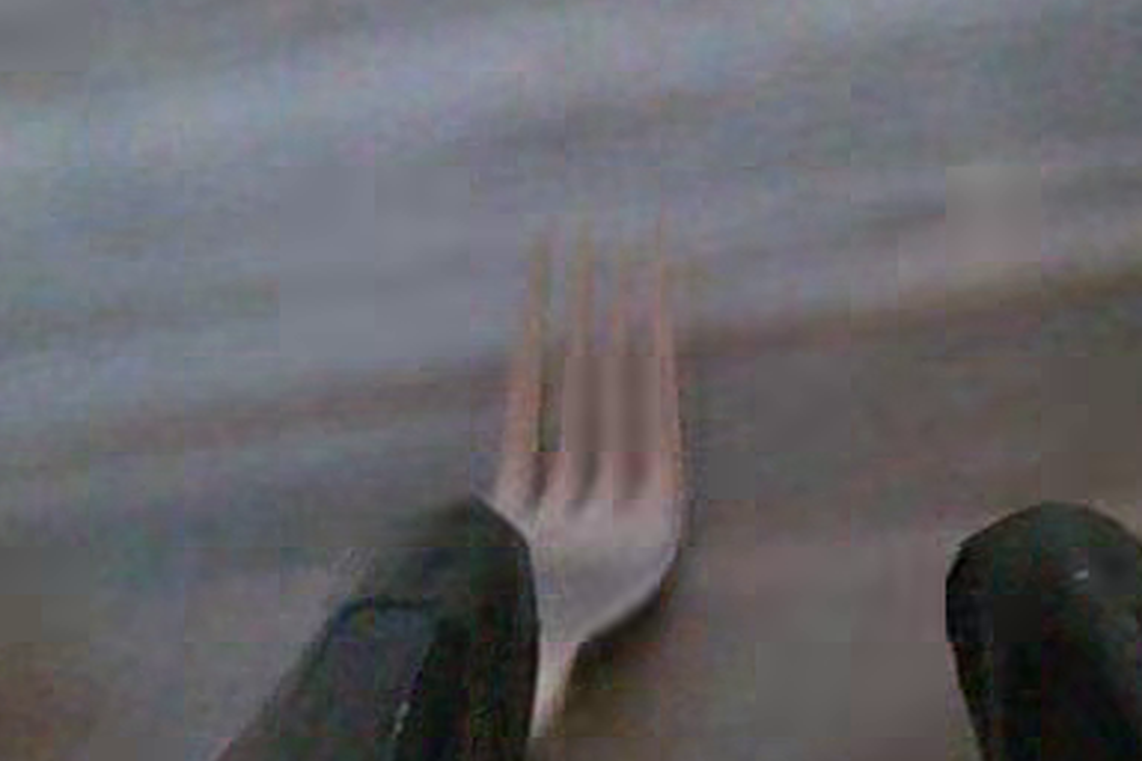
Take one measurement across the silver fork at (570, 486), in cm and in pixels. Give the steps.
Physical span ≈ 2.3 cm
Endpoints: (494, 492), (681, 478)
Span in pixels = √((681 - 494)² + (492 - 478)²) = 188 px
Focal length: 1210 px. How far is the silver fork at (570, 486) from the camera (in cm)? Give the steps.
Depth = focal length × physical span / span in pixels = 1210 × 2.3 / 188 = 14.8 cm
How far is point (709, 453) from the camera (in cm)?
14.7
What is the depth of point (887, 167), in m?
0.193
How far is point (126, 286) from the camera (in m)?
0.193
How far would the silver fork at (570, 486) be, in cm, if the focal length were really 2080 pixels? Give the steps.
Depth = focal length × physical span / span in pixels = 2080 × 2.3 / 188 = 25.4 cm
